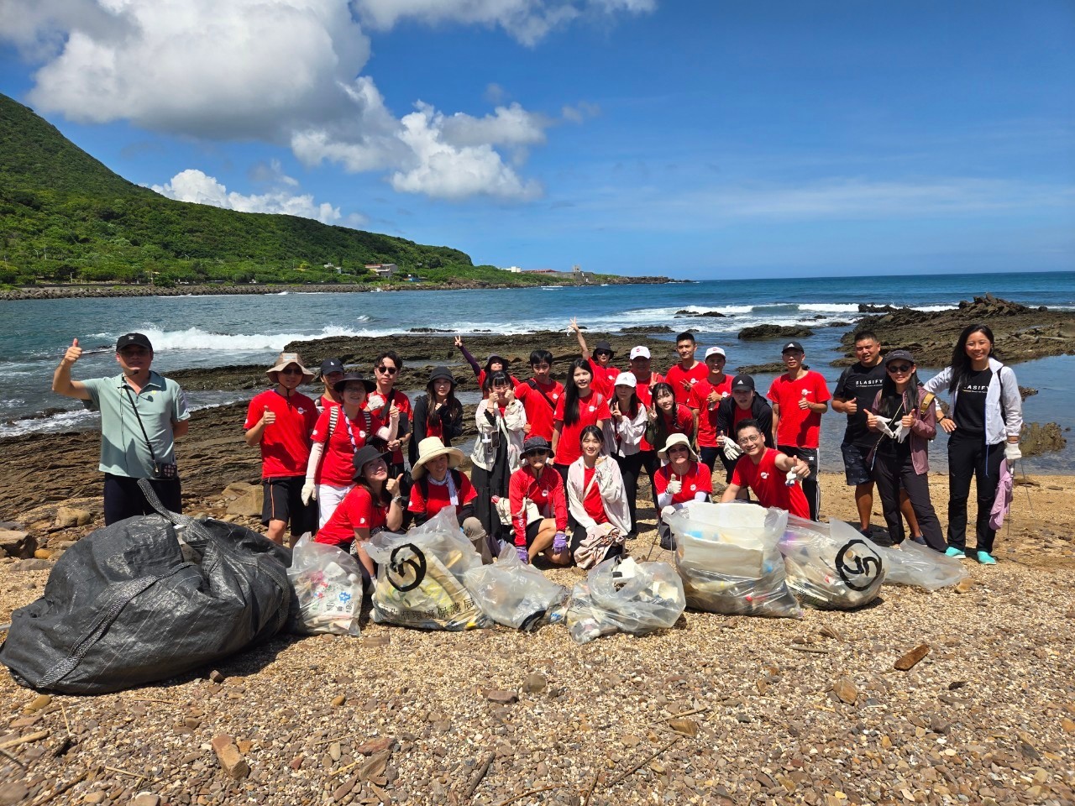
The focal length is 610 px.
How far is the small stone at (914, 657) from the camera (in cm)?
349.6
